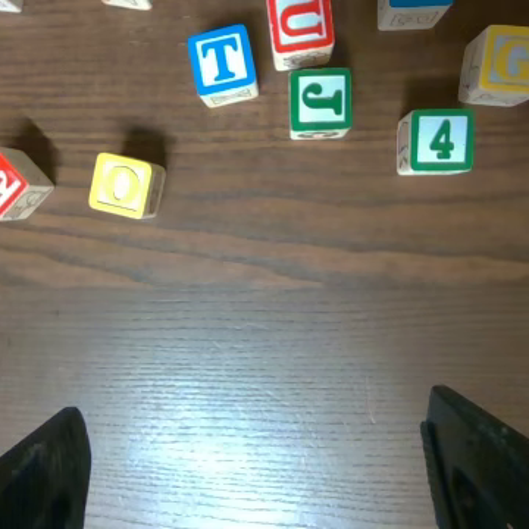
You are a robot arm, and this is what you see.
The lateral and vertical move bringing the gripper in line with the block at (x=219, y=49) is 12 mm left and 69 mm up.
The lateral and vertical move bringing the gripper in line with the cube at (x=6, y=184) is 128 mm left and 3 mm up.
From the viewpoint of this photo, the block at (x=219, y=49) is 237 mm away.
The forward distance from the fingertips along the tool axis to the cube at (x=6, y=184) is 177 mm.
